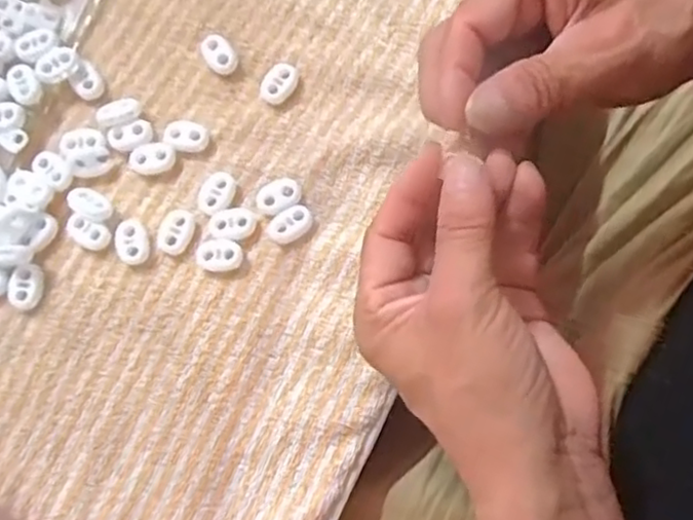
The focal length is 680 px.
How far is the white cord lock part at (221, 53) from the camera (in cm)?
35.5
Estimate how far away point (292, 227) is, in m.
0.332
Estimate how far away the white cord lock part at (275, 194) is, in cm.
33.8
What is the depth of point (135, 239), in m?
0.331
